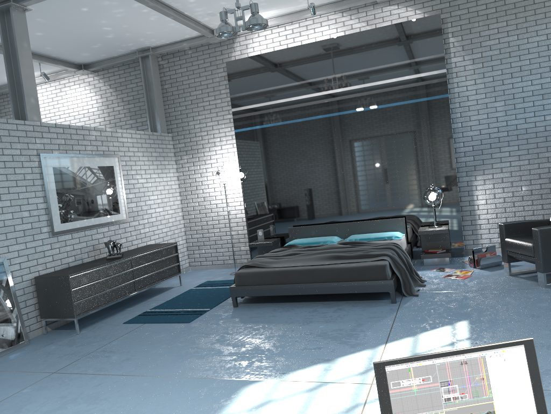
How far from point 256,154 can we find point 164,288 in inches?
102

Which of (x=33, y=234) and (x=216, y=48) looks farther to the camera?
(x=216, y=48)

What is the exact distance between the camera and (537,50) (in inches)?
257

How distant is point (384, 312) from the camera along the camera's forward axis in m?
4.76

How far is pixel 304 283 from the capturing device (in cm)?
533

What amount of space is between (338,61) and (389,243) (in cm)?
305

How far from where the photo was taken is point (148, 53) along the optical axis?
822cm

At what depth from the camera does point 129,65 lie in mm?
8776

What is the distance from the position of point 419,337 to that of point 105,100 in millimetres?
7384

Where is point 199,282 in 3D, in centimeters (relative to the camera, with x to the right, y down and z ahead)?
(-120, 118, 753)

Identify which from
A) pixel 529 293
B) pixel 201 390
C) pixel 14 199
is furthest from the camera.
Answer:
pixel 14 199

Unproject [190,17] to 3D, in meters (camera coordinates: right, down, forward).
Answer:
(-1.26, -2.80, 7.06)

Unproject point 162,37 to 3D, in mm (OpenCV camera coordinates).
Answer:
(-1866, -2788, 7861)

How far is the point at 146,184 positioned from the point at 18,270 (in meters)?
2.73

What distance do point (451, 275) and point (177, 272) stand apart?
3.98 meters

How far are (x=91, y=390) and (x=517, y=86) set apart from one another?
643 centimetres

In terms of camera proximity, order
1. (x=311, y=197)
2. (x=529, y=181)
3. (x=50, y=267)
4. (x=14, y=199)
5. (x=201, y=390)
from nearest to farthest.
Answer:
(x=201, y=390) → (x=14, y=199) → (x=50, y=267) → (x=529, y=181) → (x=311, y=197)

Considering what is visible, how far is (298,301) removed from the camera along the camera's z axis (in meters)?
5.61

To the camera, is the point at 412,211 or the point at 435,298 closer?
the point at 435,298

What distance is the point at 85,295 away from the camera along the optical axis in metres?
5.54

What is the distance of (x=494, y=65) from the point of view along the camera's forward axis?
6.72 metres

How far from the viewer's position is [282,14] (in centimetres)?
744

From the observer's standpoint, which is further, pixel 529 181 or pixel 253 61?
pixel 253 61
